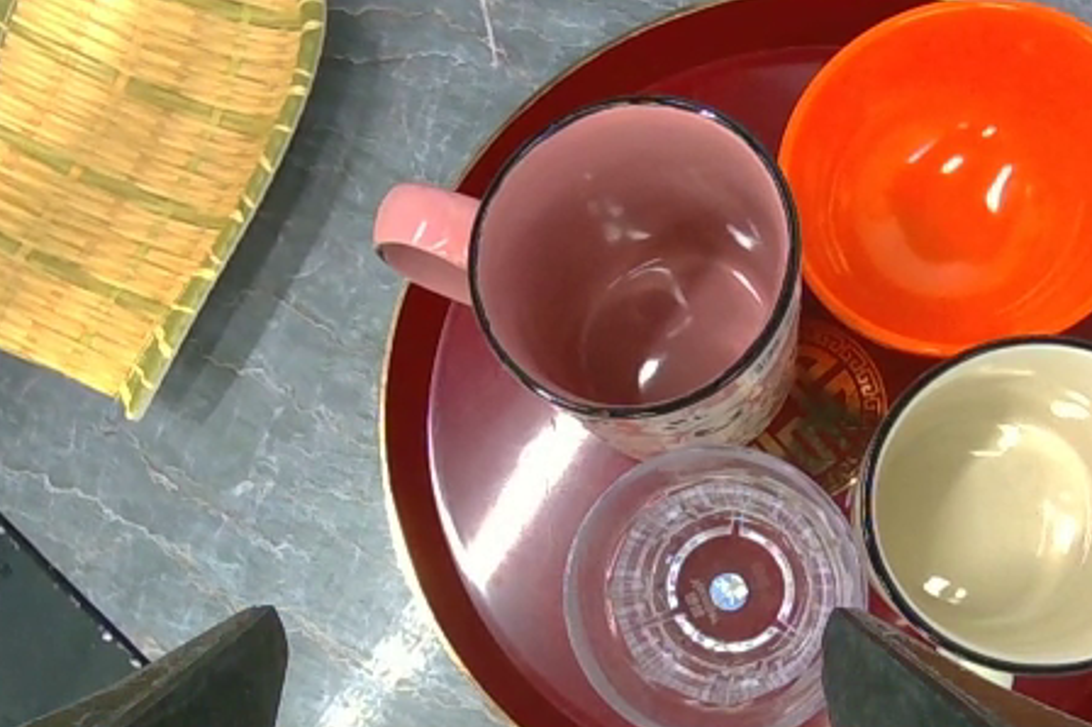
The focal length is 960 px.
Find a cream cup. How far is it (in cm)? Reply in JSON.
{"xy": [1037, 501], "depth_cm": 31.7}
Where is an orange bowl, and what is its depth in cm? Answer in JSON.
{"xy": [976, 164], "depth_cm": 30.8}
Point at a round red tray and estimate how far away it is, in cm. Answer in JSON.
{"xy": [496, 481], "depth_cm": 37.2}
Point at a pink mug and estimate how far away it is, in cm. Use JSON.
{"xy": [625, 262], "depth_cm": 33.8}
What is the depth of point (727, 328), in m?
0.350
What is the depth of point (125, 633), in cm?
41.3
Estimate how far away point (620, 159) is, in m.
0.270
